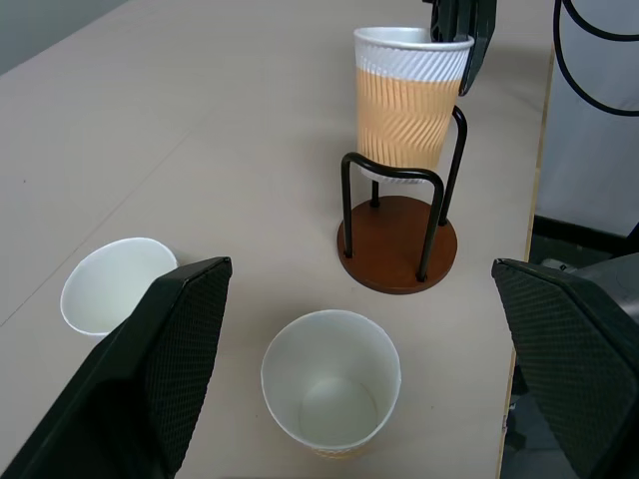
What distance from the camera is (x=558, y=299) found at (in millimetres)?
76

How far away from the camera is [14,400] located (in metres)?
0.29

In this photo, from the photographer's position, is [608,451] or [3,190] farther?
[3,190]

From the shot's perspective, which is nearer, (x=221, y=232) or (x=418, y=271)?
(x=418, y=271)

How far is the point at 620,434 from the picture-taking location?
61mm

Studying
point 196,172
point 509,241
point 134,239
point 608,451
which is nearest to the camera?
point 608,451

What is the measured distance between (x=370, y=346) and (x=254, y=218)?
194 millimetres

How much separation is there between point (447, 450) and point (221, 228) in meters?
0.26

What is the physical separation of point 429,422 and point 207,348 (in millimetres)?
221

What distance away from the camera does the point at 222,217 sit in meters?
0.39

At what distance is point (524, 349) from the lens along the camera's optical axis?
0.09m

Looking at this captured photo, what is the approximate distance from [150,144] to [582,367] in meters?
0.49

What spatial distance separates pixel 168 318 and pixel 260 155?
389mm

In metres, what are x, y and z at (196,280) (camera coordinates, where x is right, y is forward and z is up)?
(-0.025, 0.079, -0.008)

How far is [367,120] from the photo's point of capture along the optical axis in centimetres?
25.8

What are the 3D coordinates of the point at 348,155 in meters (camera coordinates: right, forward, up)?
(0.019, 0.261, 0.057)

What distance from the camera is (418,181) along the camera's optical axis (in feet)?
0.82

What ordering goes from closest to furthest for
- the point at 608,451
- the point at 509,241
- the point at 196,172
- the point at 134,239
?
the point at 608,451
the point at 134,239
the point at 509,241
the point at 196,172

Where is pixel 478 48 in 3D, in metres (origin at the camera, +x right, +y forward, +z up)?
(0.096, 0.235, 0.117)

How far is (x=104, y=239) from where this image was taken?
38.3 cm

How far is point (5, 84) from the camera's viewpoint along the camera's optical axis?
2.009ft

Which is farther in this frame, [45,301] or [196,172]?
[196,172]

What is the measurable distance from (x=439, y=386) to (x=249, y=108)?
0.39 meters
